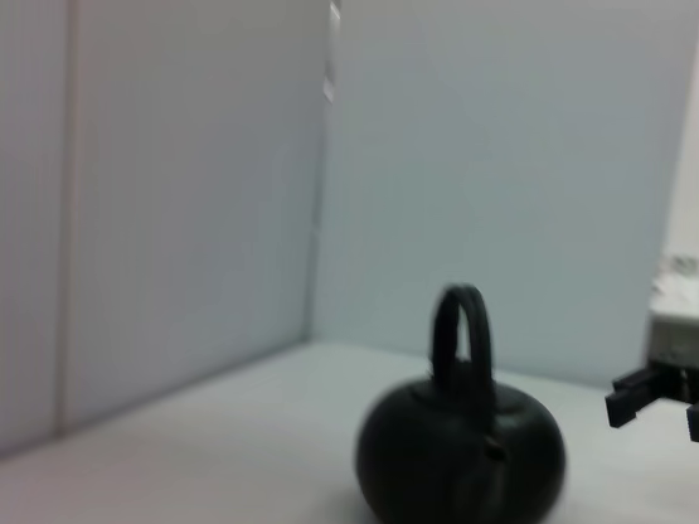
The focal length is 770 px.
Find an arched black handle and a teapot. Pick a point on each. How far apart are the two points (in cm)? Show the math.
Arched black handle: at (460, 296), depth ≈ 44.7 cm
Teapot: at (460, 454), depth ≈ 42.1 cm
Difference across the image ≈ 8.7 cm
Depth difference = 44.7 - 42.1 = 2.6 cm
Total distance = √(difference across the image² + depth difference²) = √(8.7² + 2.6²) = 9.1 cm
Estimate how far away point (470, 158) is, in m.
0.883
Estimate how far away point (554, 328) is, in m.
0.881
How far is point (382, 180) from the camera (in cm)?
92.0
